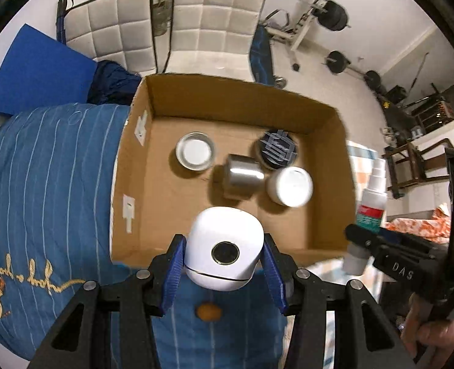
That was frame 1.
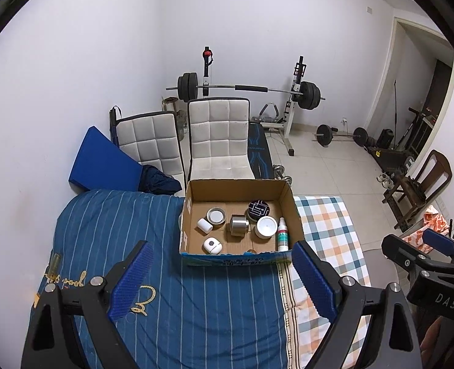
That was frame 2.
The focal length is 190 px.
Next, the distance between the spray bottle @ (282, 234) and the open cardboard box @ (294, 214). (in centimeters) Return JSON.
{"answer_cm": 7}
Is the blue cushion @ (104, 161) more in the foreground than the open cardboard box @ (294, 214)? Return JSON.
{"answer": false}
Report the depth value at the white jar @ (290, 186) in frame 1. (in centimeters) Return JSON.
{"answer_cm": 29}
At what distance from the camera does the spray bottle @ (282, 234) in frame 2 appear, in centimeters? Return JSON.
{"answer_cm": 55}
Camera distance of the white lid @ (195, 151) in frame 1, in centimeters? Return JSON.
{"answer_cm": 29}
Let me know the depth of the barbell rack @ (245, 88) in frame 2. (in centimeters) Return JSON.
{"answer_cm": 165}
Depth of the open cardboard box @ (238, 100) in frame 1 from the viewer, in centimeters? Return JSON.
{"answer_cm": 28}
